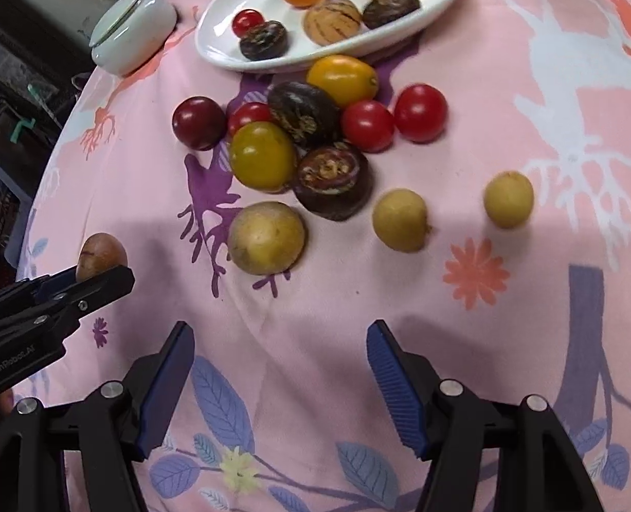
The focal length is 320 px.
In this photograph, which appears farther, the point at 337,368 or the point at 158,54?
the point at 158,54

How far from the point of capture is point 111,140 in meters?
0.293

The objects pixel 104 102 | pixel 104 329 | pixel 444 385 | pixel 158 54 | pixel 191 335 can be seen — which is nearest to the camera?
pixel 444 385

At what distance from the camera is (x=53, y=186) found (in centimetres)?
33.1

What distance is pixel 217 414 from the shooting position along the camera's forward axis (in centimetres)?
16.7

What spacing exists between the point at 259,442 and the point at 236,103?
0.236m

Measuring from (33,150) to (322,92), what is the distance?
1.960 metres

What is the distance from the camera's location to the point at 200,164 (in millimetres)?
222

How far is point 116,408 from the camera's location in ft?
0.206

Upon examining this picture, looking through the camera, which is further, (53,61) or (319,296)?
(53,61)

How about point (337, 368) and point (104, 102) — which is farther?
point (104, 102)

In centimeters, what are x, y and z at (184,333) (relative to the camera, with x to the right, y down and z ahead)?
(-4.7, 2.9, 10.5)

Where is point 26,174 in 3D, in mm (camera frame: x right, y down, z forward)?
(-1645, -464, 1204)

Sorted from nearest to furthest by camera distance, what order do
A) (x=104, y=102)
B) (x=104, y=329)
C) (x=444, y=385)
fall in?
(x=444, y=385), (x=104, y=329), (x=104, y=102)

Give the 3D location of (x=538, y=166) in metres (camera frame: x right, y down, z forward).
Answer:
(0.120, -0.046, 0.132)

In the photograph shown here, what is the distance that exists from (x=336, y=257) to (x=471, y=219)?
0.073 meters

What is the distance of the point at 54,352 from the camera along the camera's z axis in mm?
97

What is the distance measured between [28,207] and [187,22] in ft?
5.957

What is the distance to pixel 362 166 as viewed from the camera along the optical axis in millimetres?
154

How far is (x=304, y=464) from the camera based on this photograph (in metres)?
0.141

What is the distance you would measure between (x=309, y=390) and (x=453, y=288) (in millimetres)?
86

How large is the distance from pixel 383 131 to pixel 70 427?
179 mm

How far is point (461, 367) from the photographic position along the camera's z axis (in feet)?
0.420
